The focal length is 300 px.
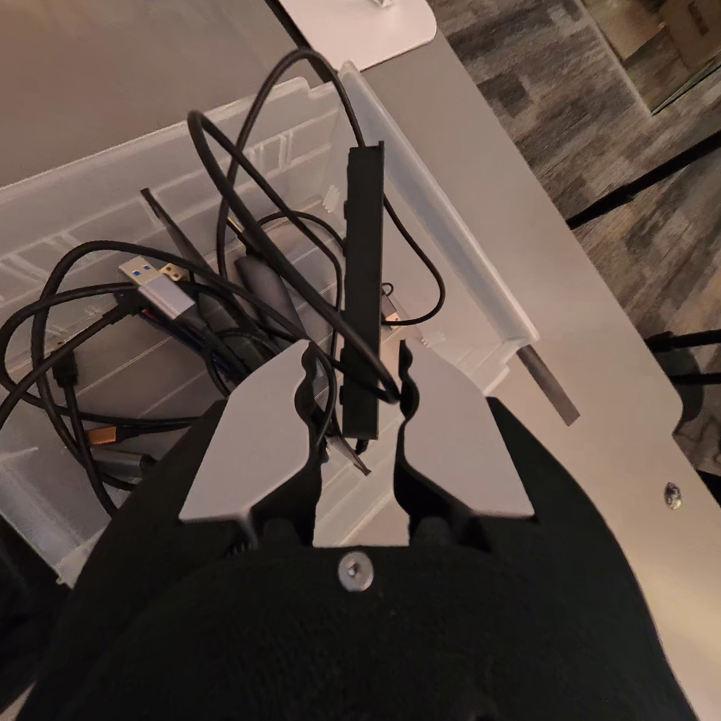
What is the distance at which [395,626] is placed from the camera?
0.145 ft

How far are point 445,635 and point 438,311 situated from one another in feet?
0.720

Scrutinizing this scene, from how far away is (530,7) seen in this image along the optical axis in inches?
61.48

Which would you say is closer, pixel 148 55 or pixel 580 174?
pixel 148 55

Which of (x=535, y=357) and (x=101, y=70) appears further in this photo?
(x=535, y=357)

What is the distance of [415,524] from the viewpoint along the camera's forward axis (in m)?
0.257

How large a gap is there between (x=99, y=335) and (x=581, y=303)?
0.482 m

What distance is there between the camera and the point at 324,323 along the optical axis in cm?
26.4

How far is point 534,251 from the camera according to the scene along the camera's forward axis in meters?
0.356

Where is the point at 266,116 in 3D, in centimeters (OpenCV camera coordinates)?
(-5.3, -13.8, 17.2)

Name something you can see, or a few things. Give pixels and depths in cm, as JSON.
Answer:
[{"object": "hub", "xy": [362, 273], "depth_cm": 17.1}, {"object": "silver plug", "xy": [156, 288], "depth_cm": 14.8}, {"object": "bin", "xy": [429, 218], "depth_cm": 20.7}]

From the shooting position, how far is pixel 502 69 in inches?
56.48

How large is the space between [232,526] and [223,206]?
17.9 cm

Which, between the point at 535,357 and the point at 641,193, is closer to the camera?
the point at 535,357

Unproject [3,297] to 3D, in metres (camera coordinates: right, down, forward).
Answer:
(-0.184, -0.033, 0.156)

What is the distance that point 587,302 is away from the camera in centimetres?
37.3

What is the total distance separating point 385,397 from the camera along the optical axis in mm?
160

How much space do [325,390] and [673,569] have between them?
52.9 centimetres
